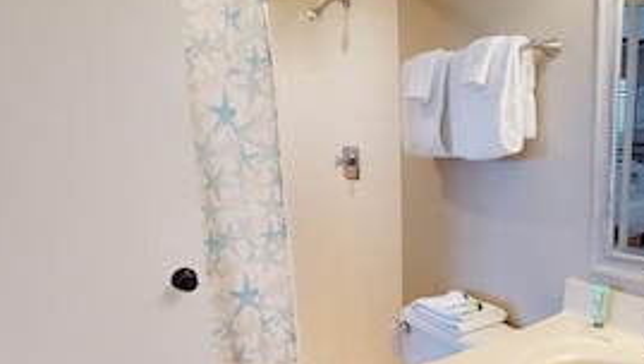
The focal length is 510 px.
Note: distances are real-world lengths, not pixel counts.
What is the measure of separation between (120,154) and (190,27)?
47cm

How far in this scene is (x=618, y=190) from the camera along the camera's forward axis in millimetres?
1187

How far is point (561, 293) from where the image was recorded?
1.37 metres

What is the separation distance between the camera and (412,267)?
2083 millimetres

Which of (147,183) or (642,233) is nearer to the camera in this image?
(642,233)

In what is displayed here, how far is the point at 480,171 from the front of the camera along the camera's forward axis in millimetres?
1670

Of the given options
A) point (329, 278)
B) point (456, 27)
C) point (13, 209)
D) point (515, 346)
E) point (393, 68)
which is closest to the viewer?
point (515, 346)

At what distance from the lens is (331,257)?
2711 mm

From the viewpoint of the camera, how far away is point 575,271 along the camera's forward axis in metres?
1.31

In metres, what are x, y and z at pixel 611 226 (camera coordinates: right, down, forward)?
(0.77, 0.11, 1.20)

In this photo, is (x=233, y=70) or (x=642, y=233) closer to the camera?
(x=642, y=233)

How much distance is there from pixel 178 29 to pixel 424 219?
1021mm

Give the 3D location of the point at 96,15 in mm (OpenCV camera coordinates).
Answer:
(-481, -384, 1482)

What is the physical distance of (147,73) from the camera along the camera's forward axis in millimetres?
1524

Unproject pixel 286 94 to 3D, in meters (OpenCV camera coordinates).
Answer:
(-0.10, -0.42, 2.75)

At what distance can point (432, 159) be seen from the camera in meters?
1.91

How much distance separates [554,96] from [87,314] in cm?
136

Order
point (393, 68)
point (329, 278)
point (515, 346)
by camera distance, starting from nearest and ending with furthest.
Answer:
1. point (515, 346)
2. point (393, 68)
3. point (329, 278)

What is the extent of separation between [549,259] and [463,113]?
1.71ft

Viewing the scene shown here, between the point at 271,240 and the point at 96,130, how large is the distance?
2.05 feet

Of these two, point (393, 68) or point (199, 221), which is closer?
point (199, 221)

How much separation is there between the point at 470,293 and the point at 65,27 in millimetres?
1344

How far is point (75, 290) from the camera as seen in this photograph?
1.49 meters
